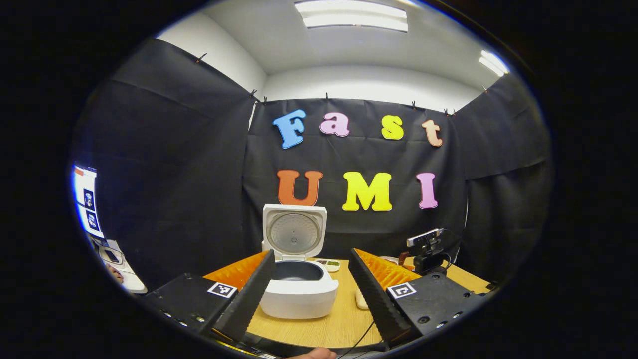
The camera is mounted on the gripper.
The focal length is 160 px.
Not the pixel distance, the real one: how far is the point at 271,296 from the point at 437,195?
114.6 centimeters
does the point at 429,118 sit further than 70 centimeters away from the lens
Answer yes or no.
yes
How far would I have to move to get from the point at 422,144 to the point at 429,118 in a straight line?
32.0 centimeters
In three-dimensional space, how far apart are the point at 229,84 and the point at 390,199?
142.3 centimeters
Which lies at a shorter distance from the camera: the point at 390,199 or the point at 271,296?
the point at 271,296
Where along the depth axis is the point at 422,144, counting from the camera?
94.7 centimeters
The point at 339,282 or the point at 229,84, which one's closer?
the point at 339,282
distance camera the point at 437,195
88.5 centimeters
